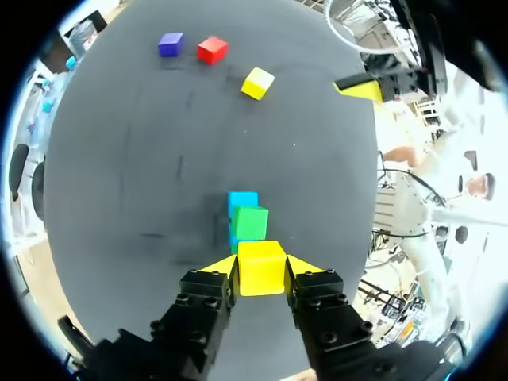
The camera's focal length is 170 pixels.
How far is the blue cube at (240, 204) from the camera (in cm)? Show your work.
Actual span ≈ 3.3 cm
Edges: (228, 204), (257, 204)
Span in the image = 257 - 228 = 29 px
Distance from the camera = focal length × actual span / span in the image = 170 × 3.3 / 29 = 19.3 cm
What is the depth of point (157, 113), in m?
0.169
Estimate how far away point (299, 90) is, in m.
0.235
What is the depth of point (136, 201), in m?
0.167
